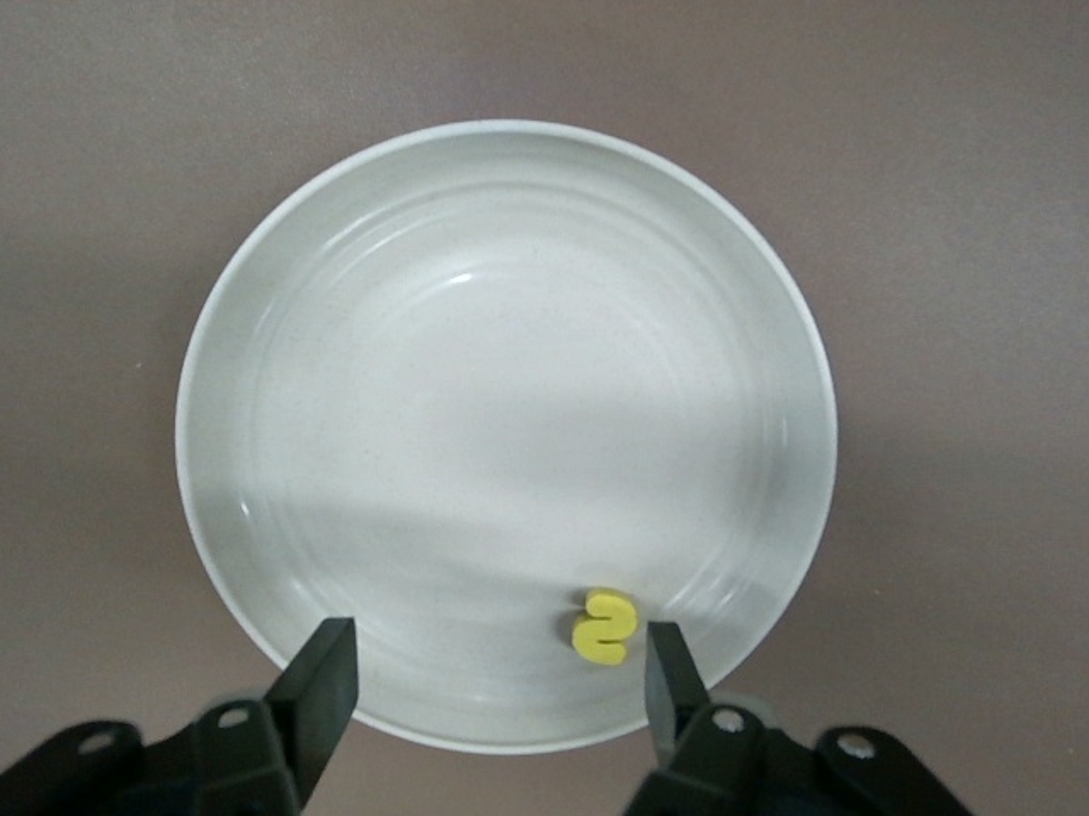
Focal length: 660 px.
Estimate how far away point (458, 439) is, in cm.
21.6
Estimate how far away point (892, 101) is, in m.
0.201
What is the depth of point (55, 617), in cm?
23.2
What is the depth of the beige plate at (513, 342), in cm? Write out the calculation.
Physical span ≈ 19.6 cm
Edges: (237, 254), (779, 618)
Span in pixels = √((779 − 237)² + (618 − 254)²) = 653 px
Distance = focal length × physical span / span in pixels = 660 × 19.6 / 653 = 19.8 cm
